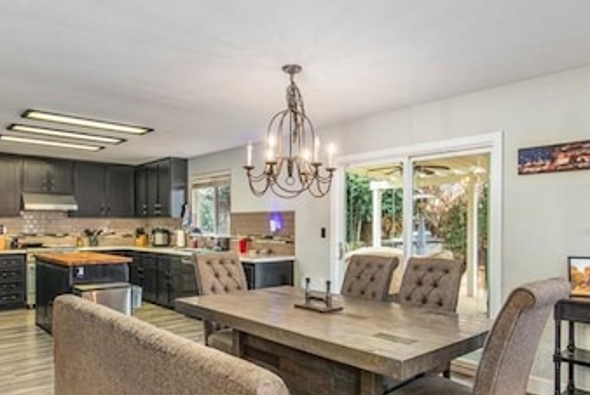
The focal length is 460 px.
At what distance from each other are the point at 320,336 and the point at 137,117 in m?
3.49

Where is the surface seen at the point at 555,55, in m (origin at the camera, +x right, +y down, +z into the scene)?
(1.74, -0.93, 3.13)

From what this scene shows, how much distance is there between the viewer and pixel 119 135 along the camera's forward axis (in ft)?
18.5

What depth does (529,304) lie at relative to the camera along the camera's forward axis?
1755 millimetres

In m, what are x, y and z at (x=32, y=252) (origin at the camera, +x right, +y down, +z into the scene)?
(-3.86, 0.83, 6.64)

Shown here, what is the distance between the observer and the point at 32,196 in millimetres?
7217

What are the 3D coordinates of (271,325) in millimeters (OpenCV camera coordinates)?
(-126, 693, 2400)

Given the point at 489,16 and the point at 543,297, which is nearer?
the point at 543,297

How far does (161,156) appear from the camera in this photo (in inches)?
298

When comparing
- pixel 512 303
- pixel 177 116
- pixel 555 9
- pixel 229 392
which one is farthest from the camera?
pixel 177 116

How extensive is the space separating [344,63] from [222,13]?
107cm

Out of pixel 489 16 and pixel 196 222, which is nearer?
pixel 489 16

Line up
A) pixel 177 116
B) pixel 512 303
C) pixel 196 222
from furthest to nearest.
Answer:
pixel 196 222, pixel 177 116, pixel 512 303

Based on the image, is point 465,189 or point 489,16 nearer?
point 489,16

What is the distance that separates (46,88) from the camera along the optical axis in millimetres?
3786

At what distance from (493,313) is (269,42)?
2.87 m

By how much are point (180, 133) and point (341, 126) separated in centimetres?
196

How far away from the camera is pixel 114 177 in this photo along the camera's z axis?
26.8 feet

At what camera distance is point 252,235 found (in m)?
6.39

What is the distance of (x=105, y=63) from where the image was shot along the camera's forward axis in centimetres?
325

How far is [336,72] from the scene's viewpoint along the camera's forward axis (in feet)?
11.3

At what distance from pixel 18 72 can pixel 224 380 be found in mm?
3153

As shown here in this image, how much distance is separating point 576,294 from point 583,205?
0.66 meters
